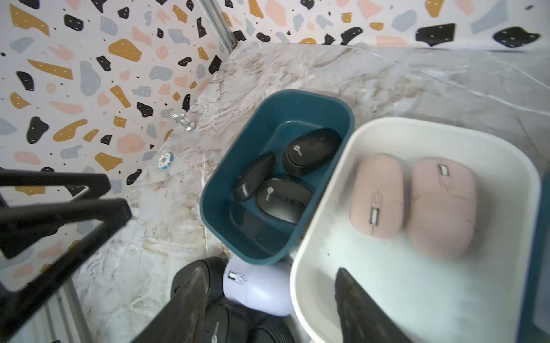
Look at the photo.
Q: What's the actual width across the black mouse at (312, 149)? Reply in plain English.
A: Roughly 5.6cm.
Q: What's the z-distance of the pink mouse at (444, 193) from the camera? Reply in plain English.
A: The camera is 20.9cm from the pink mouse at (444, 193).
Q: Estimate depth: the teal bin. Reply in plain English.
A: Somewhere near 29.5cm.
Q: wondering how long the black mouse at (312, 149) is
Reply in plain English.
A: Probably 10.0cm.
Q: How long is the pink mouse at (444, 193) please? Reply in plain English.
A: Around 10.7cm long.
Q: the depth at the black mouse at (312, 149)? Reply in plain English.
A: Maybe 30.1cm.
